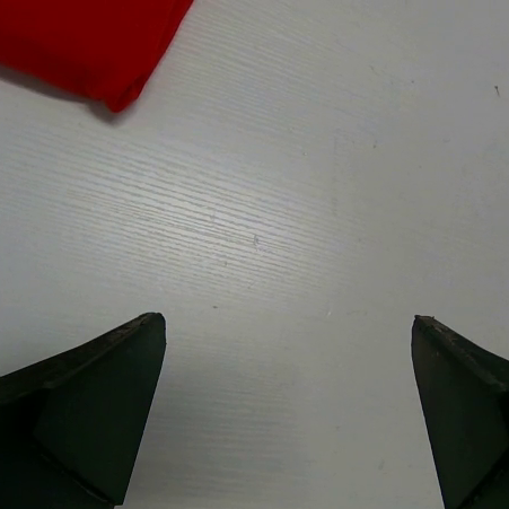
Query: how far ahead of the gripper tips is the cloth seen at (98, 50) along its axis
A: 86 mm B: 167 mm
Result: B
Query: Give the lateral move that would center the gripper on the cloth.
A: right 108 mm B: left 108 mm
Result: B
